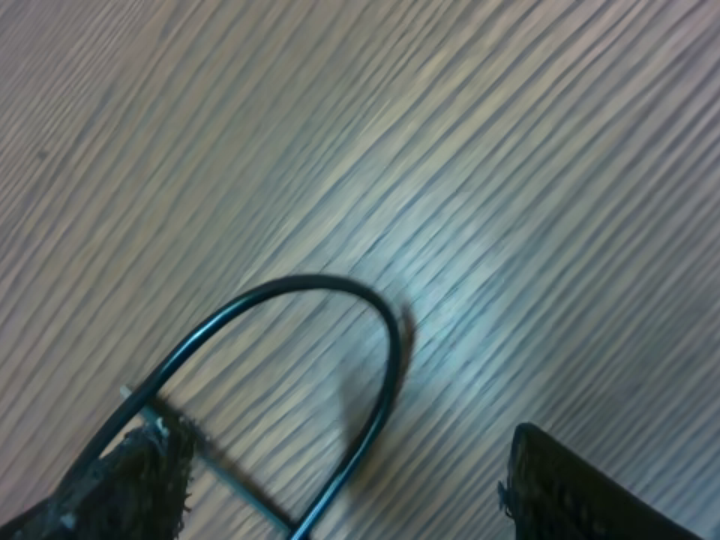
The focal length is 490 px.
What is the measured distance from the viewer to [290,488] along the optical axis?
0.575 ft

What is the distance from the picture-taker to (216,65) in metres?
0.210

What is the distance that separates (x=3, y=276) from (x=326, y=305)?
6.44 inches

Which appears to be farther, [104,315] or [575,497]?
[104,315]

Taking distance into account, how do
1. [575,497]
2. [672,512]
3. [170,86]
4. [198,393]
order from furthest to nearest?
[170,86] > [198,393] > [672,512] > [575,497]

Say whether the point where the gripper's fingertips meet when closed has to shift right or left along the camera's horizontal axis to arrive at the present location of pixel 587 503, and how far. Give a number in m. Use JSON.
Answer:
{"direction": "right", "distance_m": 0.031}

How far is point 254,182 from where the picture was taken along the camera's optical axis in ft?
0.646

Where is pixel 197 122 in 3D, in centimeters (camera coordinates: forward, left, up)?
(20.9, 7.0, 6.4)

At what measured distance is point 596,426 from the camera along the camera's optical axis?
0.151 metres

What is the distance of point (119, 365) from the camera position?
0.203 meters

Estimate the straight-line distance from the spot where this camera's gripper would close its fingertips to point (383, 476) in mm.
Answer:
81

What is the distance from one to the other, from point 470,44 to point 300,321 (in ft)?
0.397

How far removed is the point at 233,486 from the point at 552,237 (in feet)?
0.477

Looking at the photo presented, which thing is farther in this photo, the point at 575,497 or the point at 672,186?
the point at 672,186

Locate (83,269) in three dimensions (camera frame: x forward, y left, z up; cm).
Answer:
(21.5, 12.3, 0.0)

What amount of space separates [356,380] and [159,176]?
0.123 metres

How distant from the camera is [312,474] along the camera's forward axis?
0.569ft

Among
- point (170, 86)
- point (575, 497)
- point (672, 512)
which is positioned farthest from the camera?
point (170, 86)

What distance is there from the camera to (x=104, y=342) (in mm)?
206

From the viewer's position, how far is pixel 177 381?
0.194 m

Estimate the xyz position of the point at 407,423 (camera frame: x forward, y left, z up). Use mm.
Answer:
(167, -16, -53)

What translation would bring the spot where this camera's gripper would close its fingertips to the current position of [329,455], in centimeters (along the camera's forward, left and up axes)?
(7.8, 1.0, -3.2)

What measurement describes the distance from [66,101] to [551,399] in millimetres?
249

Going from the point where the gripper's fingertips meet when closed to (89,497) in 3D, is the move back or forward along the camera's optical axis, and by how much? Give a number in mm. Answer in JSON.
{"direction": "back", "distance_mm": 32}

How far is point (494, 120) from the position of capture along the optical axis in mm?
173

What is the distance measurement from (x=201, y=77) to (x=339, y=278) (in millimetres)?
111
